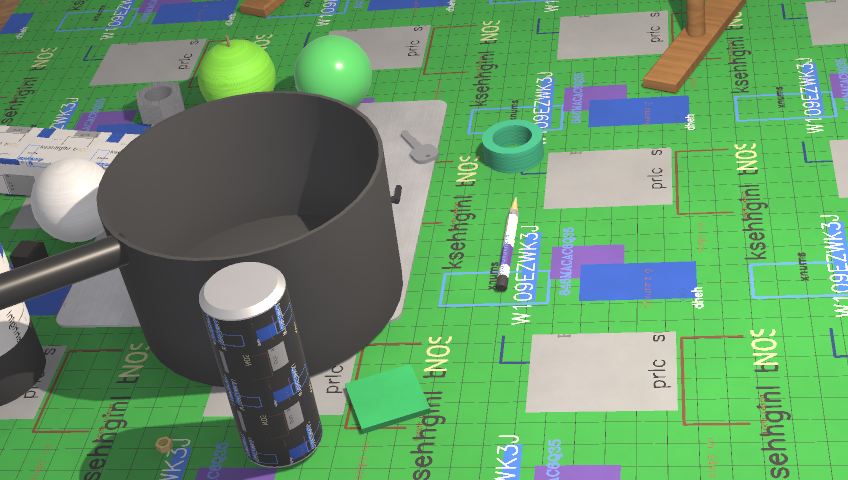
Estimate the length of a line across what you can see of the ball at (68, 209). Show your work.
Actual size ≈ 6.4 cm
Edges: (68, 158), (68, 241)
Apparent size = 241 - 158 = 83 px
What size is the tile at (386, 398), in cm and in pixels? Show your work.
Actual size ≈ 4.7 cm
Edges: (353, 408), (420, 388)
Apparent size = sqrt((420 - 353)^2 + (408 - 388)^2) = 70 px
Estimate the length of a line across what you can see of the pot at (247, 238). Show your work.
Actual size ≈ 25.3 cm
Edges: (18, 267), (393, 220)
Apparent size = sqrt((393 - 18)^2 + (267 - 220)^2) = 378 px
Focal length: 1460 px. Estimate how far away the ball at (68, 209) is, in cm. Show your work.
Distance = focal length * actual size / apparent size = 1460 * 6.4 / 83 = 112.6 cm
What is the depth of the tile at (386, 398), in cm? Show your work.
Distance = focal length * actual size / apparent size = 1460 * 4.7 / 70 = 98.0 cm
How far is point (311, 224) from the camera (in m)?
1.130
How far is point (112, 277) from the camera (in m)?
1.118
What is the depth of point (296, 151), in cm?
110.5
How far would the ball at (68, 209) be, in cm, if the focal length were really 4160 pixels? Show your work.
Distance = focal length * actual size / apparent size = 4160 * 6.4 / 83 = 320.8 cm
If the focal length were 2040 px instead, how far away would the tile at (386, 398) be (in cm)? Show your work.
Distance = focal length * actual size / apparent size = 2040 * 4.7 / 70 = 137.0 cm
